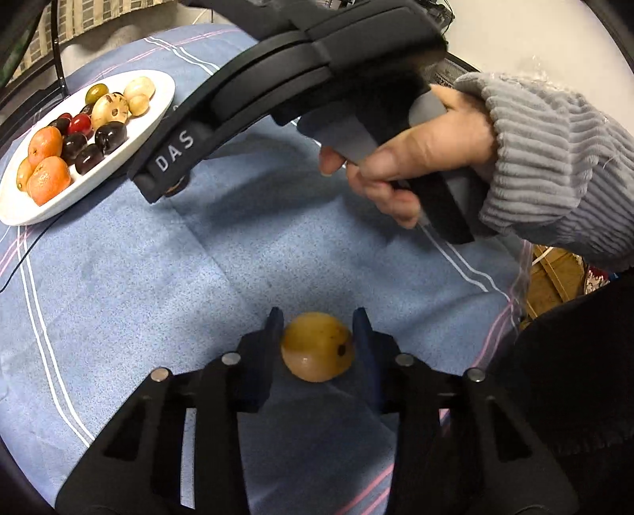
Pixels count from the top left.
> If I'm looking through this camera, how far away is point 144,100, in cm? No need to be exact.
I'd say 17 cm.
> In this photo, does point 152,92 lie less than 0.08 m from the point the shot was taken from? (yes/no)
no
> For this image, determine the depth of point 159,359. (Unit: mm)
About 111 mm.
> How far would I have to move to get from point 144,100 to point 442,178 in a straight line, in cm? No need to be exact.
Best guess: 28 cm.
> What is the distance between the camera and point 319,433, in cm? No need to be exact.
Depth: 11 cm.
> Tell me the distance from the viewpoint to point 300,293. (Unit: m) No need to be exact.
Approximately 0.15 m.
